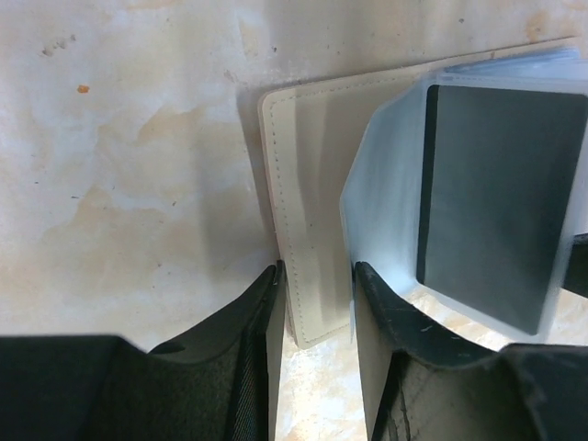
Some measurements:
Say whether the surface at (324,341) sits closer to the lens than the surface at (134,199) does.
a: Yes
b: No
b
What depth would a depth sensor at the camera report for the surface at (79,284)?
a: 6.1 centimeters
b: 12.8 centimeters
b
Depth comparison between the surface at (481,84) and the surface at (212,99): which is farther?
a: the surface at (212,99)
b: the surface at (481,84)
b
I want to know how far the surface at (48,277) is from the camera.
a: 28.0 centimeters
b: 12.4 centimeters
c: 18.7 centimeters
b
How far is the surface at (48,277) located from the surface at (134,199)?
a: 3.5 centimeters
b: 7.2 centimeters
a
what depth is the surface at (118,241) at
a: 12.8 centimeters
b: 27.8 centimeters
a
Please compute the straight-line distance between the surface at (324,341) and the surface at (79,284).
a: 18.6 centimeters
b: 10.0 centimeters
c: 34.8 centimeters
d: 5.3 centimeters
b
